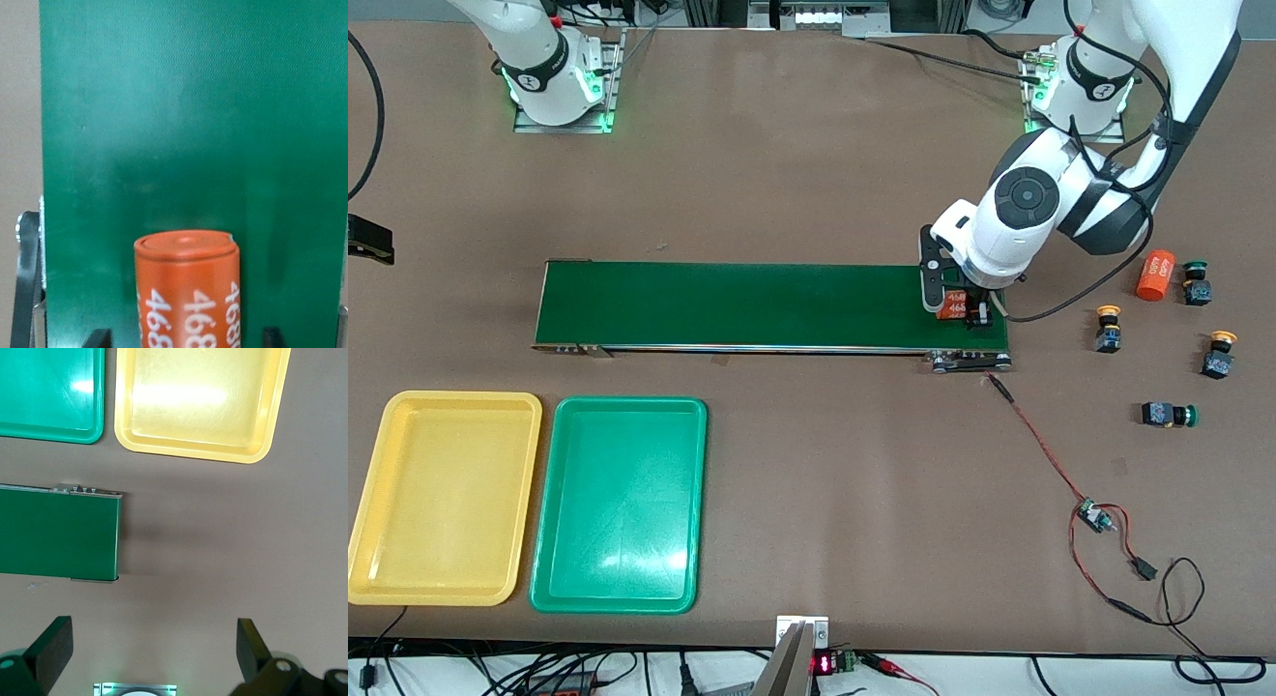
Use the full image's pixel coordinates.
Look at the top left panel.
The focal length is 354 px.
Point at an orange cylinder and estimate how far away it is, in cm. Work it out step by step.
Position in the image: (187, 325)
Endpoints: (140, 327), (239, 326)
Span in pixels = sqrt((239 - 140)^2 + (327 - 326)^2) = 99 px
Real span: about 4.2 cm
Depth = focal length * real span / span in pixels = 354 * 4.2 / 99 = 15.0 cm
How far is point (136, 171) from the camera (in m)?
0.166
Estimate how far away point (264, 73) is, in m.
0.163
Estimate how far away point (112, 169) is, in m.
0.166
